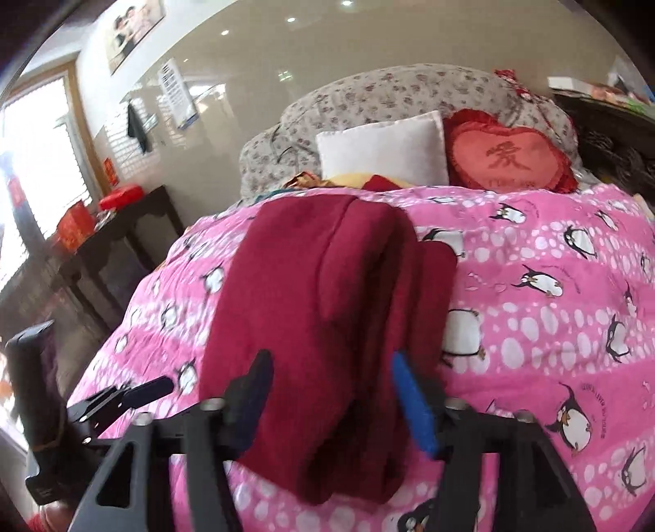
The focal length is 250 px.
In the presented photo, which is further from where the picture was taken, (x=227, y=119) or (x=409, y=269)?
(x=227, y=119)

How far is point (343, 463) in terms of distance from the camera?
12.5 cm

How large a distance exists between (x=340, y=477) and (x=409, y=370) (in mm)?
88

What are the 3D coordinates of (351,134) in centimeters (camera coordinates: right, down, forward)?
(7.2, -48.9, 68.3)

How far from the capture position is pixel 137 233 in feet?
6.148

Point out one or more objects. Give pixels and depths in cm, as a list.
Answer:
- red garment (319,295): 16.7 cm
- dark table (119,237): 116.6 cm
- red heart cushion (510,158): 48.2 cm

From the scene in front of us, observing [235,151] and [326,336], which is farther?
[235,151]

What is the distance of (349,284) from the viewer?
0.163 m

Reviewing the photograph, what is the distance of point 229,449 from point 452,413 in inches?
2.78

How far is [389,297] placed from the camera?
0.171m

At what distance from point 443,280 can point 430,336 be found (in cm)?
5.4

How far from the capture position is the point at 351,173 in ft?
2.146

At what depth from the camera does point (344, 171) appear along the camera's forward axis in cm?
68.2

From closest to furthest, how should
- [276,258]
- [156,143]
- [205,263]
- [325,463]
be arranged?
[325,463] → [276,258] → [205,263] → [156,143]

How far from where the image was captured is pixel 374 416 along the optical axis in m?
0.135

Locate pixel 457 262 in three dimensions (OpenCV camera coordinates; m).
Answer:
(0.131, -0.028, 0.232)

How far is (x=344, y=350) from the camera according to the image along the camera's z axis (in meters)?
0.149

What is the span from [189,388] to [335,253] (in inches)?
8.94
